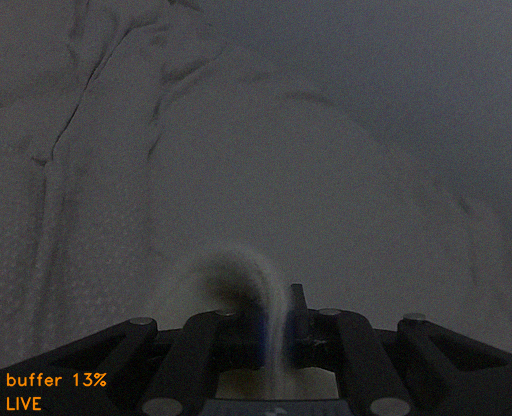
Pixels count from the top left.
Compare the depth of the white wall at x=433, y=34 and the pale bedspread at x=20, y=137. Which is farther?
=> white wall
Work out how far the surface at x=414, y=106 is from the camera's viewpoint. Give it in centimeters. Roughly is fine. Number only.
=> 102
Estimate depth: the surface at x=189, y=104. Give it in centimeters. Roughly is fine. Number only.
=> 40
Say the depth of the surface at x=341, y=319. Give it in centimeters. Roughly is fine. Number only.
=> 10
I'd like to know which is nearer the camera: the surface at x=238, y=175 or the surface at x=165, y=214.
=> surface at x=165, y=214
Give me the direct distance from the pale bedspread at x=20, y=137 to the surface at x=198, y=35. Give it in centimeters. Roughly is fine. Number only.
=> 35
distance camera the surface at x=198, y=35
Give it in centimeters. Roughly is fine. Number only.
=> 53
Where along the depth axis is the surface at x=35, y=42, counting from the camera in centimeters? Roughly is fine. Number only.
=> 33
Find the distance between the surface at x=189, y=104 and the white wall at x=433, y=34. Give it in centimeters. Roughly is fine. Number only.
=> 85
